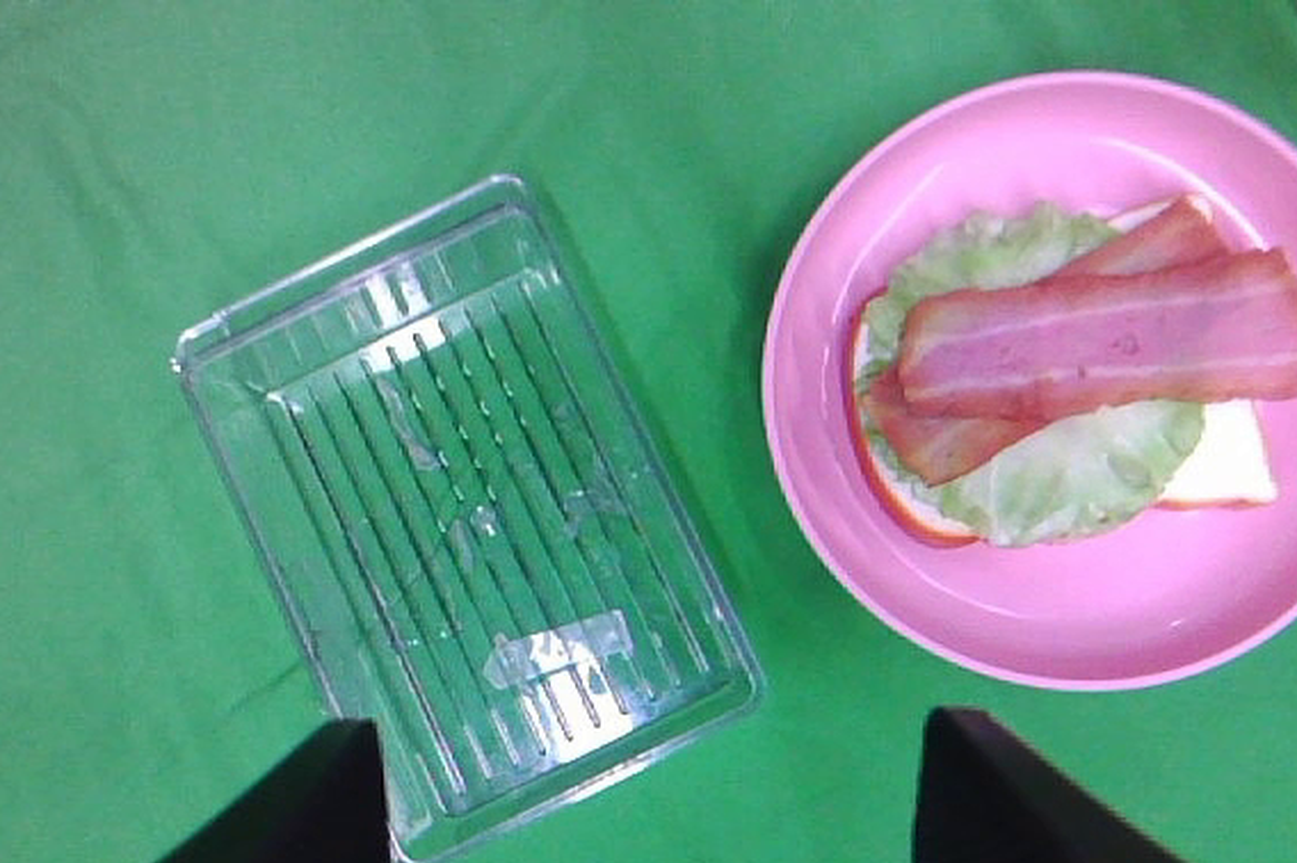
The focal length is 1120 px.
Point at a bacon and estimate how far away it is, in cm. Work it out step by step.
Location: (1215, 329)
Edges: (1104, 276), (1116, 403)
Size in the image = √((1116 − 1104)² + (403 − 276)²) = 128 px
True size ≈ 4.3 cm
Distance from the camera = focal length × true size ÷ size in the image = 1120 × 4.3 ÷ 128 = 37.6 cm
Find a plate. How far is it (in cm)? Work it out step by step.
Location: (1149, 603)
Edges: (1072, 71), (1072, 688)
Size in the image = 688 − 71 = 617 px
True size ≈ 20.8 cm
Distance from the camera = focal length × true size ÷ size in the image = 1120 × 20.8 ÷ 617 = 37.8 cm
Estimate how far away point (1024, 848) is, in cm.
9.2
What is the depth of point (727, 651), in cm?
41.3
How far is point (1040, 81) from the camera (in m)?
0.39
